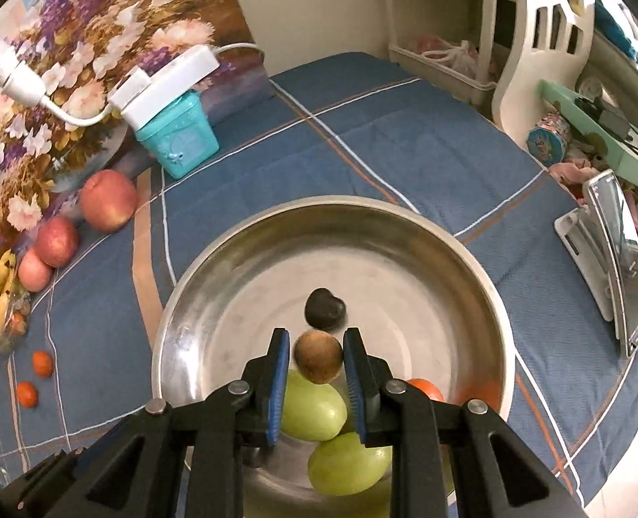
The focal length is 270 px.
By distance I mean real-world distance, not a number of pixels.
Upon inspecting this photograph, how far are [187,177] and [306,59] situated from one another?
0.30m

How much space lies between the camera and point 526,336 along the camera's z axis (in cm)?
15.0

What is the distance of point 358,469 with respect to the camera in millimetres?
109

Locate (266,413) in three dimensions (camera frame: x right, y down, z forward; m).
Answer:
(-0.015, 0.044, 0.067)

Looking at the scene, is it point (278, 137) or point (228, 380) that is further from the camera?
point (278, 137)

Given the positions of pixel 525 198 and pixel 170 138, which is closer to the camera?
pixel 525 198

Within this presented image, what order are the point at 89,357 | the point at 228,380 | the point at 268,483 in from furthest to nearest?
the point at 89,357 → the point at 228,380 → the point at 268,483

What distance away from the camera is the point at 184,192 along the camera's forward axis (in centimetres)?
26.7

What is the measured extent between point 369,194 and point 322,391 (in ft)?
0.53

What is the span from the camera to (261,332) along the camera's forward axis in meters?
0.19

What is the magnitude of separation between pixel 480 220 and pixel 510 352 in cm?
11.7

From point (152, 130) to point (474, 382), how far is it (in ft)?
1.15

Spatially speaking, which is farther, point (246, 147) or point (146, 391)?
point (246, 147)

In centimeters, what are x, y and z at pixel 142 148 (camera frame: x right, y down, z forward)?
(-24.4, -15.6, 29.6)

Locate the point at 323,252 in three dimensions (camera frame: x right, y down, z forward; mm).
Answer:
(3, -5, 202)

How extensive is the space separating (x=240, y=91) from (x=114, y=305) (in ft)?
1.01

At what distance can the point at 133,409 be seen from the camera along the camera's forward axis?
16.7 cm

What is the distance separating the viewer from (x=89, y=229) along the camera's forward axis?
11.34 inches

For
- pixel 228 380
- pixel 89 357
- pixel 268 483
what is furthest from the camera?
pixel 89 357

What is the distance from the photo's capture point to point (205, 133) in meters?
0.27

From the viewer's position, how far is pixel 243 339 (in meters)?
0.19

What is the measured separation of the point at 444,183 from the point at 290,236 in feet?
0.48

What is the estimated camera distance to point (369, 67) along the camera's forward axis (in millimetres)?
349
